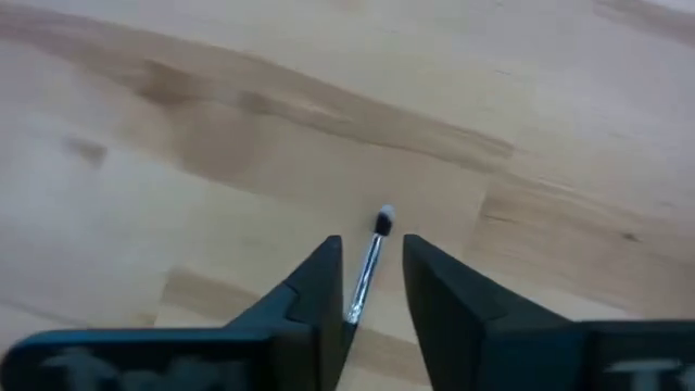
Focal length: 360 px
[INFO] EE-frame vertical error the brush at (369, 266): Down 3.4 cm.
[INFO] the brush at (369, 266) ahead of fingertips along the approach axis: 4.7 cm.
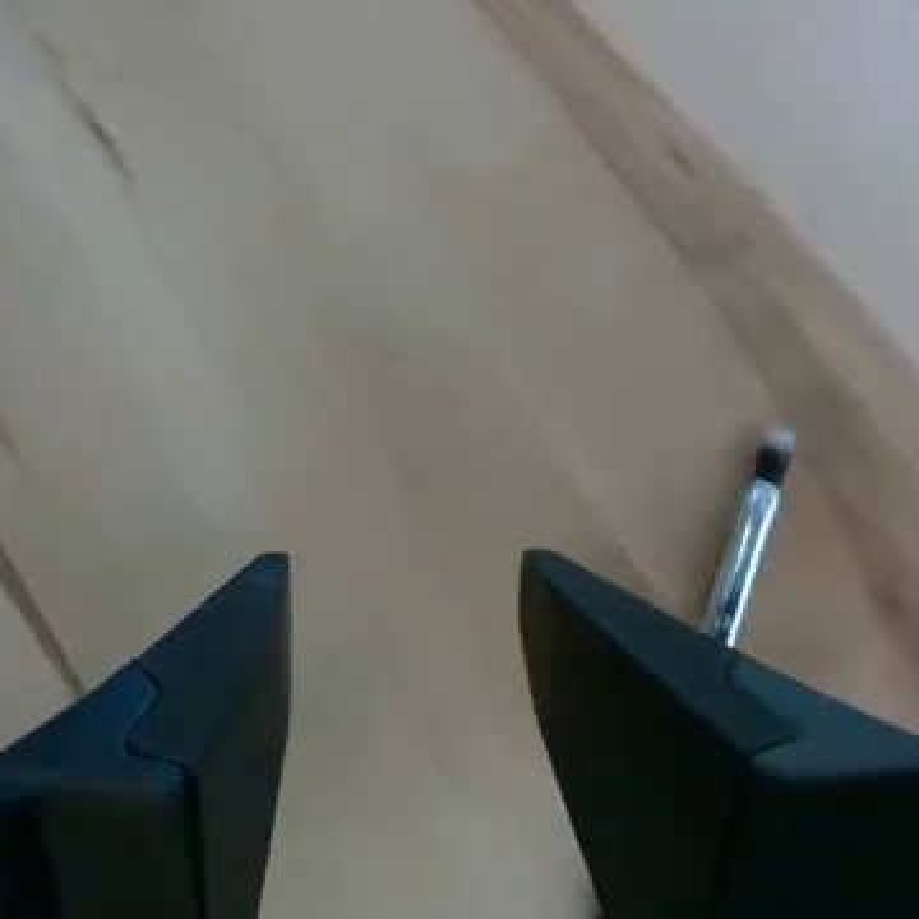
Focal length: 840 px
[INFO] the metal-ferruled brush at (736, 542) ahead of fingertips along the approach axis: 2.4 cm.
